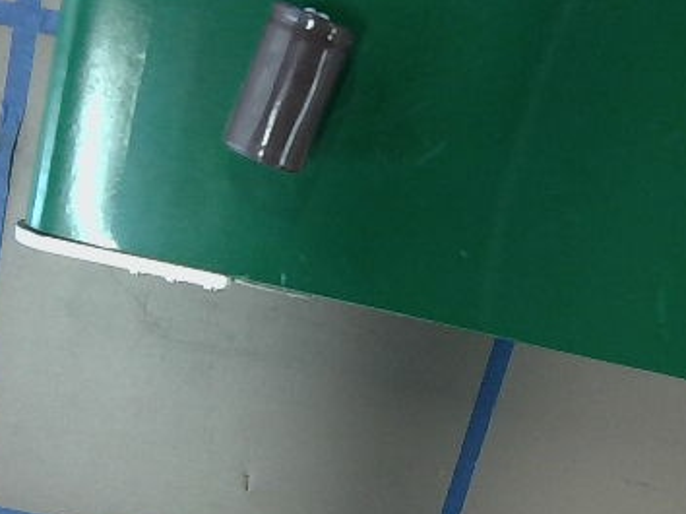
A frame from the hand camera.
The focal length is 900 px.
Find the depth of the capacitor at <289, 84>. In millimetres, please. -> 300
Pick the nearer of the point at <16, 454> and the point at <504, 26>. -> point at <504, 26>
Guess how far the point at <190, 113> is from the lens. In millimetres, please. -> 322
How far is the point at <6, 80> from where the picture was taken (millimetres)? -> 382
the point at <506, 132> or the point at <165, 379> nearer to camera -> point at <506, 132>
